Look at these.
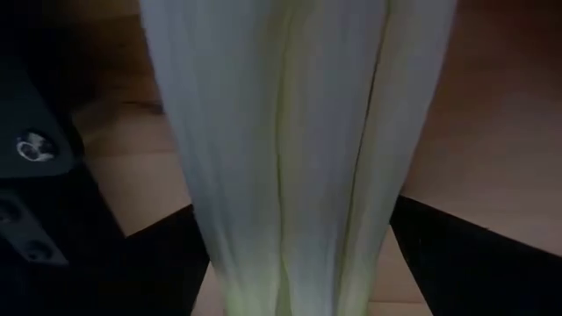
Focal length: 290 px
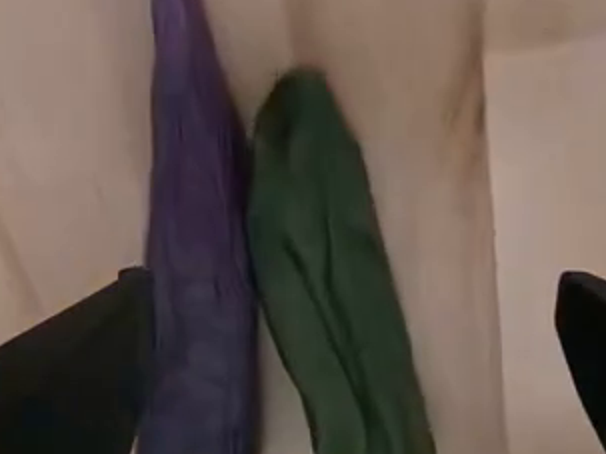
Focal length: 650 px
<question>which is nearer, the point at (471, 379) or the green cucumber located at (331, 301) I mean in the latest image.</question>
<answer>the green cucumber located at (331, 301)</answer>
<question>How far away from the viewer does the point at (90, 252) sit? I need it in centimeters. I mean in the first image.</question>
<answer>11.5 centimetres</answer>
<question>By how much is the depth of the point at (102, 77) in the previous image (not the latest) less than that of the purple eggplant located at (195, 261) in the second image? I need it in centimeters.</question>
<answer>7.1 centimetres</answer>
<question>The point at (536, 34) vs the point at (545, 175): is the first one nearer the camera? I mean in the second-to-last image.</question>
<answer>yes</answer>
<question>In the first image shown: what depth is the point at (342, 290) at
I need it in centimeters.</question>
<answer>9.9 centimetres</answer>
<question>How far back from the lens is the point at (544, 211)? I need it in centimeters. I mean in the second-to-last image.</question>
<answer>10.3 centimetres</answer>
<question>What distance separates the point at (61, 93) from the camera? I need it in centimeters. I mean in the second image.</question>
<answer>16.7 centimetres</answer>
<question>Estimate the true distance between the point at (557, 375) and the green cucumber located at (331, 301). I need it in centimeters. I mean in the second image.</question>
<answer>7.9 centimetres</answer>
